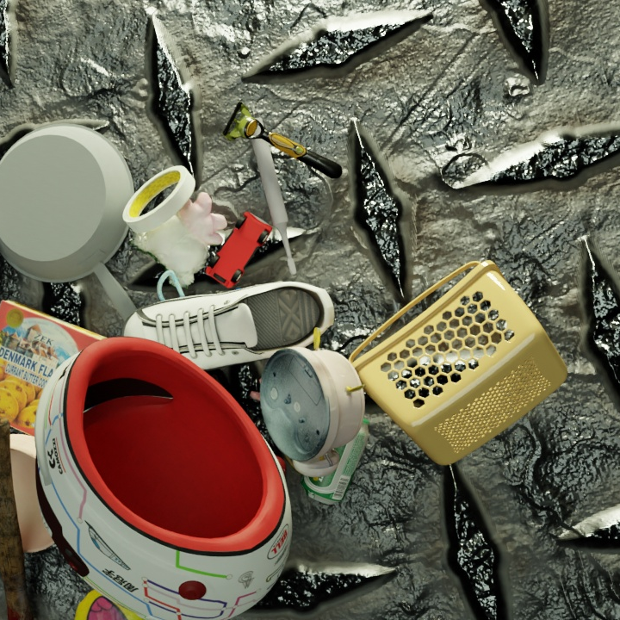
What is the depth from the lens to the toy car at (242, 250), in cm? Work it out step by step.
Edge pixels: (261, 218), (217, 282)
Physical size across the view: about 9.0 cm
Size in the image = sqrt((261 - 217)^2 + (282 - 218)^2) = 78 px
Focal length: about 790 px
Depth = focal length * physical size / size in the image = 790 * 9.0 / 78 = 91.2 cm
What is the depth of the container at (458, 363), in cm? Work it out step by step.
Edge pixels: (390, 417), (530, 309)
Physical size across the view: about 18.6 cm
Size in the image = sqrt((530 - 390)^2 + (417 - 309)^2) = 177 px
Depth = focal length * physical size / size in the image = 790 * 18.6 / 177 = 83.0 cm
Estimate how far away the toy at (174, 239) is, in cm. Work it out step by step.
Edge pixels: (211, 199), (158, 262)
Physical size across the view: about 9.7 cm
Size in the image = sqrt((211 - 158)^2 + (262 - 199)^2) = 82 px
Depth = focal length * physical size / size in the image = 790 * 9.7 / 82 = 93.5 cm
